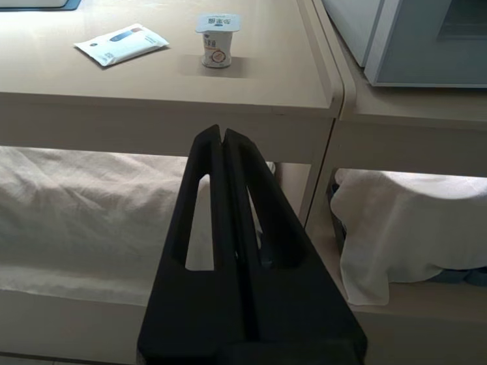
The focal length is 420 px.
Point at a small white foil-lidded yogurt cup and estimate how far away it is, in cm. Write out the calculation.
Pixel: (218, 25)
Edges: (218, 14), (218, 67)
Size in the image = 67 - 14 = 53 px
Real size: about 7.7 cm
Depth = focal length * real size / size in the image = 420 * 7.7 / 53 = 61.0 cm
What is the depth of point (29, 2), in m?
0.81
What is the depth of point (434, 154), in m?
0.58
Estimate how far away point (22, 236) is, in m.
0.94
